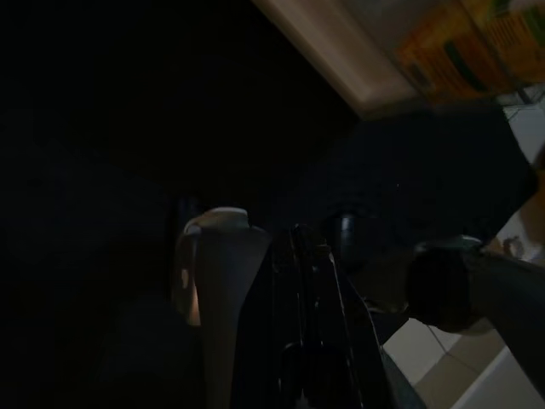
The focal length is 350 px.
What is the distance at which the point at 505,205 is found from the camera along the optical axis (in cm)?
84.8

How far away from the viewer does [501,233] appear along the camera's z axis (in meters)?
0.852

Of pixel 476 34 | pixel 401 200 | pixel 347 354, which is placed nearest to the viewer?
pixel 347 354

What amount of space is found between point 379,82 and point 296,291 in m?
0.533

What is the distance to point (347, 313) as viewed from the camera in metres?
0.069

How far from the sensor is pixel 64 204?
536 millimetres

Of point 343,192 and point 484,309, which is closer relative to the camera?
point 484,309

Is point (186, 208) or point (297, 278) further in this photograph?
point (186, 208)

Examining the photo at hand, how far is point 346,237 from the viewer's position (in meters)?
0.685

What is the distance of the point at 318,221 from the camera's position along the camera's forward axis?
664 millimetres

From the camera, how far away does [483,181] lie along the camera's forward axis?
0.821 metres

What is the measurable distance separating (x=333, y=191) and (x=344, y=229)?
8.1 cm

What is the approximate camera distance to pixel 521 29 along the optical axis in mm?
239

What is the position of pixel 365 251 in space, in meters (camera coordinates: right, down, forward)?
(0.176, 0.100, 0.698)

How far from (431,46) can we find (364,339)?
0.316 meters

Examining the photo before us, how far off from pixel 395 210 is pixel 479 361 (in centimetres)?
38.7

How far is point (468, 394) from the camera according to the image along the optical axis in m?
0.724

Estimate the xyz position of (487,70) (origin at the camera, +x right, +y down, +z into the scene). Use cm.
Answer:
(17.1, -10.8, 28.0)

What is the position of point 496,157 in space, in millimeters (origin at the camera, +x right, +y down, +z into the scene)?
(529, -110, 830)

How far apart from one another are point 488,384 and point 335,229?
463 millimetres

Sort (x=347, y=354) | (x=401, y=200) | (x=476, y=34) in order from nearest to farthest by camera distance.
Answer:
(x=347, y=354), (x=476, y=34), (x=401, y=200)

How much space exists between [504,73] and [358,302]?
287 mm

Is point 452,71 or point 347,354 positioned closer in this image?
point 347,354
